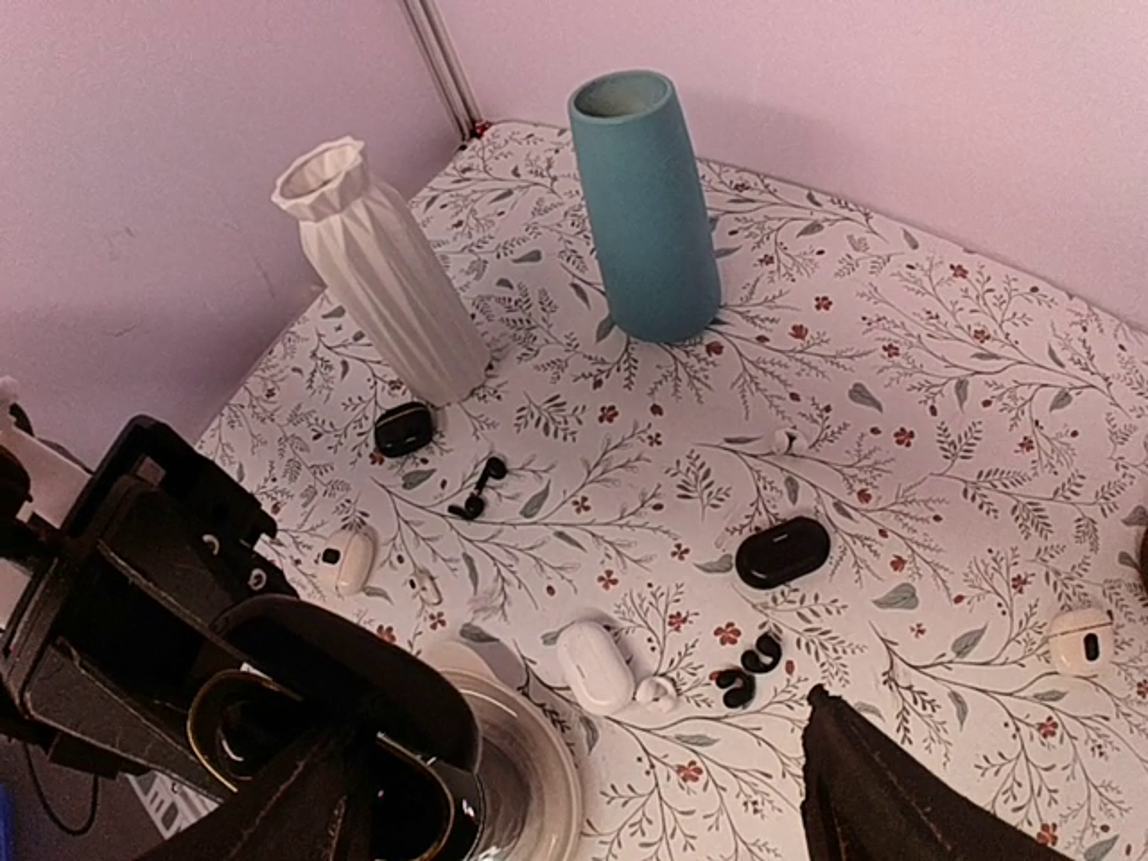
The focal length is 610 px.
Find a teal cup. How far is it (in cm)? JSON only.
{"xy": [628, 124], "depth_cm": 34.0}
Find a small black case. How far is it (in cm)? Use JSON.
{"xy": [404, 429], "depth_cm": 50.7}
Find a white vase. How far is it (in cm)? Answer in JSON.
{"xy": [365, 243], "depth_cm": 37.4}
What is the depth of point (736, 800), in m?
0.329
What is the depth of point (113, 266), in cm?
49.1
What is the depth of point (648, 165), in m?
0.366
